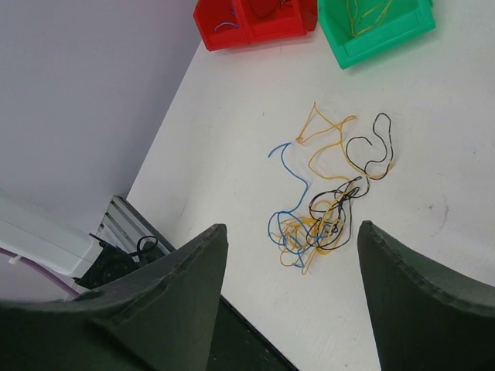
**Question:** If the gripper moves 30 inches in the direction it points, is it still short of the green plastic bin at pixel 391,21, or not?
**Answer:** No

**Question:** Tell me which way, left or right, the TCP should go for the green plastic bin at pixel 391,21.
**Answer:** I'd say right.

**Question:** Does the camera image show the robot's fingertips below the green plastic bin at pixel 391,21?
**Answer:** Yes.

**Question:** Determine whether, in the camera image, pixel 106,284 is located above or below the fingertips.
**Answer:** In the camera image, pixel 106,284 is below the fingertips.

